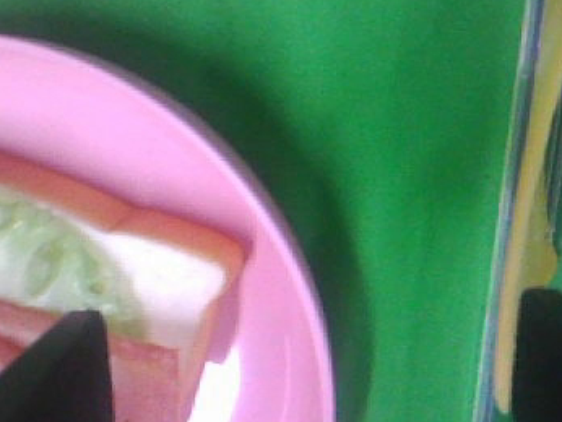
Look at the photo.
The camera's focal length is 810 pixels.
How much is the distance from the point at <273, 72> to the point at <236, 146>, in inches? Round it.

1

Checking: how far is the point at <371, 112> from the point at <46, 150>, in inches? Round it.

4

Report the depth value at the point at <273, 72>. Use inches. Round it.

10

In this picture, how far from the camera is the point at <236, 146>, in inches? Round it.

10

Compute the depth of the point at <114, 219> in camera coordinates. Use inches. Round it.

10

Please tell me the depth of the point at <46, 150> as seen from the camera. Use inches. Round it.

10

